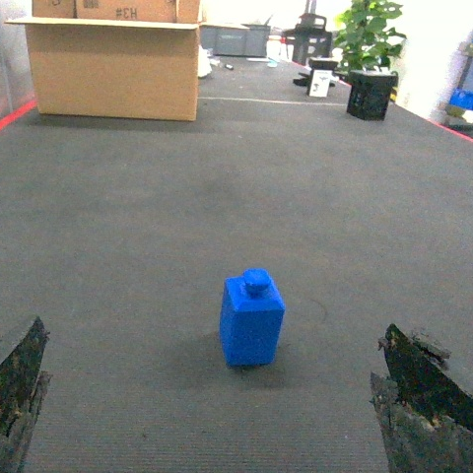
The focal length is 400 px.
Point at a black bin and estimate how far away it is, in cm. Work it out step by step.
Location: (371, 91)
Edge pixels: (350, 94), (389, 96)
Apparent span = √((389 - 350)² + (96 - 94)²) = 39 px
True span ≈ 12.4 cm
Depth = focal length × true span / apparent span = 400 × 12.4 / 39 = 127.2 cm
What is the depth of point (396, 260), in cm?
53.8
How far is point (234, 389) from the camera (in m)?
0.35
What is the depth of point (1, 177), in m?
0.74
